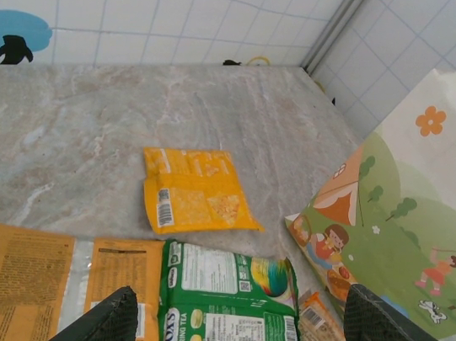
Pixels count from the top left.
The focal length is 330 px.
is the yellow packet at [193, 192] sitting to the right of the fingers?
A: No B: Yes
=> A
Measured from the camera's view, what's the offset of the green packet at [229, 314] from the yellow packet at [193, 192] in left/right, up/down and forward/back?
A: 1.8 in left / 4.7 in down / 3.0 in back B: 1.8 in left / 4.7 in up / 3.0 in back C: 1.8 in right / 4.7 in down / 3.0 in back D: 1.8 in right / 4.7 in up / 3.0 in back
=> C
